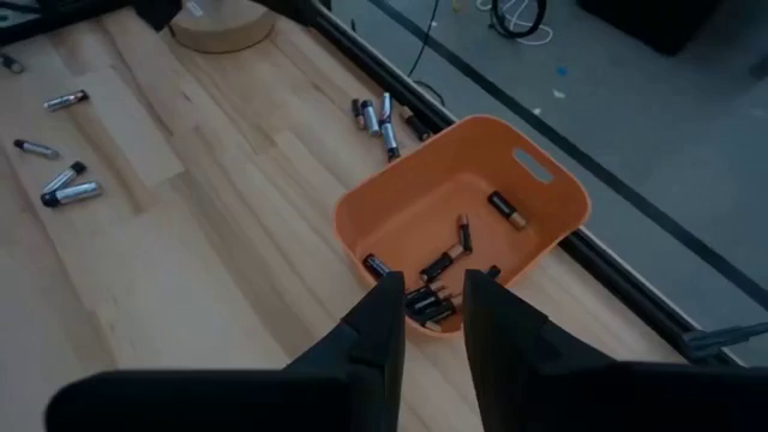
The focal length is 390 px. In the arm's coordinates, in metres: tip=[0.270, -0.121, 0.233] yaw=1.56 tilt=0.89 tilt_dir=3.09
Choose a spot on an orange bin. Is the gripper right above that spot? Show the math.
Orange bin: pixel (399, 211)
Where the gripper would land: (383, 389)
Offset right in the picture ≈ 0.014 m
Offset up in the picture ≈ 0.168 m
Picture right, in the arm's axes = (cos(yaw), sin(yaw)) = (cos(1.56), sin(1.56)) = (0.011, 1.000)
Picture up, in the arm's axes = (-sin(yaw), cos(yaw)) = (-1.000, 0.011)
Move = offset right × picture right + offset up × picture up = 0.014 × (0.011, 1.000) + 0.168 × (-1.000, 0.011) = (-0.168, 0.016) m
Goal = tip + move = (0.270, -0.121) + (-0.168, 0.016) = (0.102, -0.105) m
Distance to move = √((-0.168)² + 0.016²) = 0.169 m
Lined up (within 0.02 m)? 0.169 ≥ 0.02, so no
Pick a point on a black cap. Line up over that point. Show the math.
Black cap: pixel (78, 167)
Where the gripper would land: (383, 389)
Offset right in the picture ≈ -0.318 m
Offset up in the picture ≈ 0.206 m
Picture right, in the arm's axes = (cos(yaw), sin(yaw)) = (cos(1.56), sin(1.56)) = (0.011, 1.000)
Picture up, in the arm's axes = (-sin(yaw), cos(yaw)) = (-1.000, 0.011)
Move = offset right × picture right + offset up × picture up = -0.318 × (0.011, 1.000) + 0.206 × (-1.000, 0.011) = (-0.209, -0.316) m
Goal = tip + move = (0.270, -0.121) + (-0.209, -0.316) = (0.061, -0.437) m
Distance to move = √((-0.209)² + (-0.316)²) = 0.379 m
Lined up before the move (within 0.02 m)? 0.379 ≥ 0.02, so no
